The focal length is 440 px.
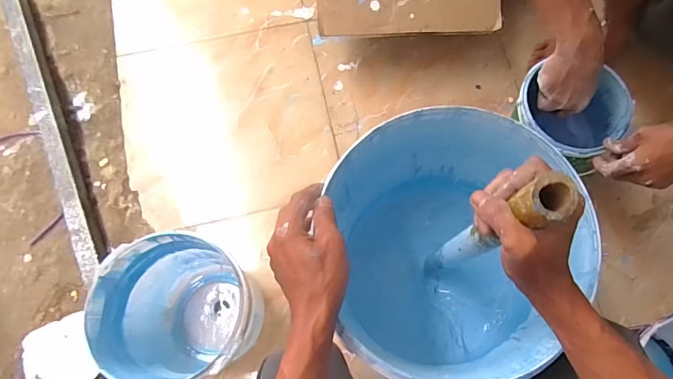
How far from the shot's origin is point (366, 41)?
96.5 cm

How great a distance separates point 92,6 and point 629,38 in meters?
1.155

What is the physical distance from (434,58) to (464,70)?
7.2 centimetres

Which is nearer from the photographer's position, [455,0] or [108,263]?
[108,263]

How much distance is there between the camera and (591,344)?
321mm

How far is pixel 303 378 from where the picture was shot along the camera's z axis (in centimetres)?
36.9

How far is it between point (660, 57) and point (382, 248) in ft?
2.307

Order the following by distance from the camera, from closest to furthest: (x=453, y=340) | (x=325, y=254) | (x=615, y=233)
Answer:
(x=325, y=254) < (x=453, y=340) < (x=615, y=233)

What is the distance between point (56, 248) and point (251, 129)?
16.15 inches

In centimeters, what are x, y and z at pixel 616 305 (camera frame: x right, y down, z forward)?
(50.3, 20.7, 71.0)

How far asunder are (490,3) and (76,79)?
0.852 m

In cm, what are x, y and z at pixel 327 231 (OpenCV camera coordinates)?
(-0.5, 4.0, 42.3)

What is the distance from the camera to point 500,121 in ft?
1.604

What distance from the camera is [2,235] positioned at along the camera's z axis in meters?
0.914

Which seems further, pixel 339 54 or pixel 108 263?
pixel 339 54

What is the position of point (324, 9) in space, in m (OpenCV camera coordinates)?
(-0.015, -0.336, 0.854)

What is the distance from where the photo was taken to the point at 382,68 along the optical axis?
0.949 metres

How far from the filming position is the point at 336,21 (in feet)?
2.789

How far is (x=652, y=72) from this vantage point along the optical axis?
83.1cm

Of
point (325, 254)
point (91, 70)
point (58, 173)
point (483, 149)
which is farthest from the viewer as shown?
point (91, 70)

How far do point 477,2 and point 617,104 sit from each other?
12.60 inches

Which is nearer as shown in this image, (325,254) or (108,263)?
(325,254)

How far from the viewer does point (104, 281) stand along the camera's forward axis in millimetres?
658
